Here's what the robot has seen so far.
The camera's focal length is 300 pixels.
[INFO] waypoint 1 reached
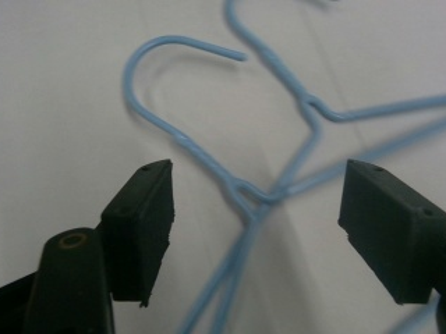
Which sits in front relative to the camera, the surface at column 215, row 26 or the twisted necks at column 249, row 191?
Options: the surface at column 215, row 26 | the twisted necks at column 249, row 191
the twisted necks at column 249, row 191
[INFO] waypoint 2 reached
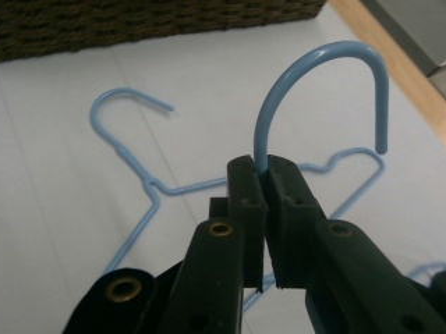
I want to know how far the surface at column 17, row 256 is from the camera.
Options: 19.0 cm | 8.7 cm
19.0 cm
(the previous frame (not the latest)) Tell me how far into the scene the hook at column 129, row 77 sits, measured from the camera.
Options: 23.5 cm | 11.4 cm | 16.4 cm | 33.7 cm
16.4 cm
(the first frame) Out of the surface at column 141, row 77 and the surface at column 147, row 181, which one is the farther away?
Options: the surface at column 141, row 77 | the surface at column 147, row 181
the surface at column 141, row 77
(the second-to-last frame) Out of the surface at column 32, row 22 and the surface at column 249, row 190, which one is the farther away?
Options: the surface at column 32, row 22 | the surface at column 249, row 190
the surface at column 32, row 22
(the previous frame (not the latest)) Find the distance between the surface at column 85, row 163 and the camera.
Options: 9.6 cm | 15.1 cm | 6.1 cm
15.1 cm
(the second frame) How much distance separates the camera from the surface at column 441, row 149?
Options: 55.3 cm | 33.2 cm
33.2 cm
